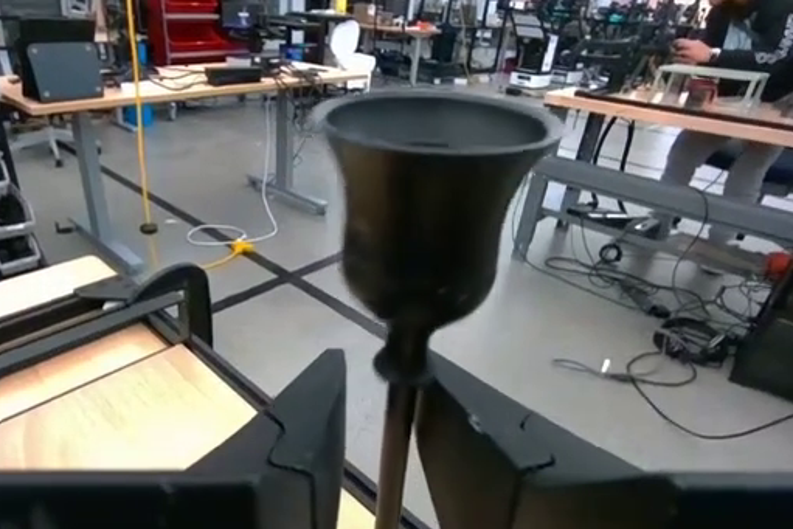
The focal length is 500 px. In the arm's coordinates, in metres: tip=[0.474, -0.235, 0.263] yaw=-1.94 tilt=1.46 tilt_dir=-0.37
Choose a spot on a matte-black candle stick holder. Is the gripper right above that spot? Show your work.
Matte-black candle stick holder: at (425, 203)
Going straight down, the gripper lands at: (374, 368)
Error right in the image ≈ 0.002 m
Error up in the image ≈ -0.024 m (as if seen from straight overhead; perspective puts the point's pixel above the landing spot)
Image right, in the arm's axes = (cos(yaw), sin(yaw)) = (cos(-1.94), sin(-1.94)) = (-0.361, -0.933)
Image up, in the arm's axes = (-sin(yaw), cos(yaw)) = (0.933, -0.361)
Move = error right * image right + error up * image up = 0.002 * (-0.361, -0.933) + (-0.024) * (0.933, -0.361) = (-0.023, 0.007) m
Target = tip + move = (0.474, -0.235) + (-0.023, 0.007) = (0.451, -0.228) m
Distance to move = sqrt((-0.023)^2 + 0.007^2) = 0.024 m
Lined up (within 0.02 m)? 0.024 >= 0.02, so no
